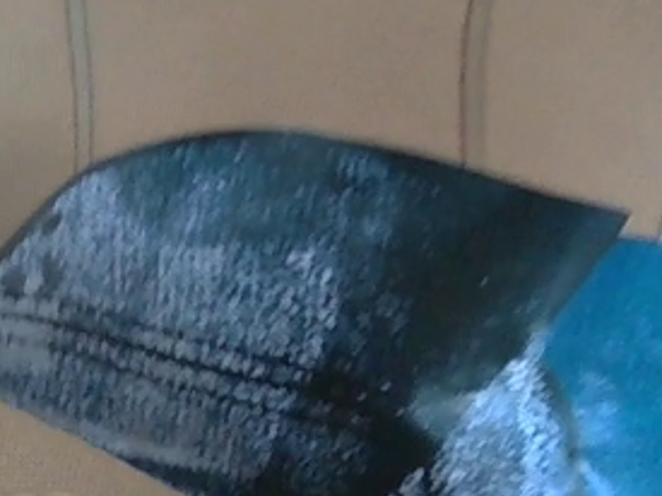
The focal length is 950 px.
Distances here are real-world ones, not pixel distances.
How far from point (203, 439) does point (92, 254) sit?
0.088 feet

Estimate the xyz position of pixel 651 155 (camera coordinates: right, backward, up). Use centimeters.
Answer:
(3.3, -9.8, 1.0)

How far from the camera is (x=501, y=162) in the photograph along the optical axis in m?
0.101

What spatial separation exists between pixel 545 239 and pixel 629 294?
1.1 cm

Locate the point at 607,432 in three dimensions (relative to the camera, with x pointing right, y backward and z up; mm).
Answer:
(33, -110, -22)

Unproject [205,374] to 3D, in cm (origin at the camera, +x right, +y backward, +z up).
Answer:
(-1.5, -11.4, -1.5)

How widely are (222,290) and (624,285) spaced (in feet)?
0.149

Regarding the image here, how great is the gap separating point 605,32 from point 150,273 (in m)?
0.057

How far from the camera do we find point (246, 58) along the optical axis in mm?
101

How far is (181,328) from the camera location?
0.112 m

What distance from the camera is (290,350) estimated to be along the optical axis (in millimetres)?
112

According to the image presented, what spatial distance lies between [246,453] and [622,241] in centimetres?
5.2

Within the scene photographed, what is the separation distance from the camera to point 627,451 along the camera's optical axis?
11.1 centimetres

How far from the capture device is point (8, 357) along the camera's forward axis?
11.8 centimetres

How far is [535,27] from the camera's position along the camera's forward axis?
96mm

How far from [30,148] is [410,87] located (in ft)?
0.143

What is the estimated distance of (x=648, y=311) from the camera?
0.104 meters

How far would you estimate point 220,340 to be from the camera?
0.112m
